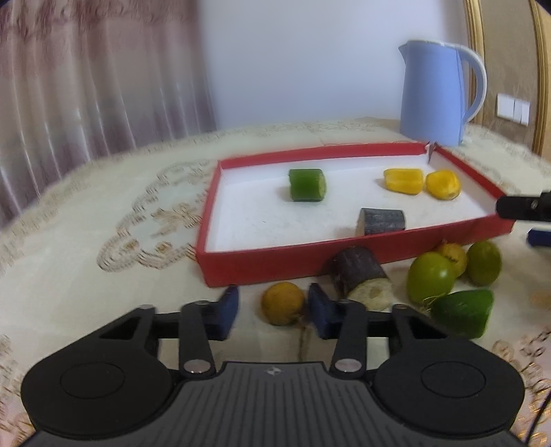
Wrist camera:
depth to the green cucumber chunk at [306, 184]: 253 millimeters
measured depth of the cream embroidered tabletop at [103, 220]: 293 millimeters
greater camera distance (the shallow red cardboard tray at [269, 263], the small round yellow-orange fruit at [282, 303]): the shallow red cardboard tray
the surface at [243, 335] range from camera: 147 millimeters
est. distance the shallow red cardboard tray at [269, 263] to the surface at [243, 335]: 50 millimeters
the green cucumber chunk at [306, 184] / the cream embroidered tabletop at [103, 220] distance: 267 millimeters
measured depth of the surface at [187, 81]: 1094 millimeters
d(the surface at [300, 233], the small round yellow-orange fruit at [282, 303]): 100 millimeters
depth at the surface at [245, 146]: 474 millimeters
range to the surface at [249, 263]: 169 millimeters
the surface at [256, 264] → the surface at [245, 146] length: 356 millimeters
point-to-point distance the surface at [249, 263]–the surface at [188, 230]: 109 millimeters
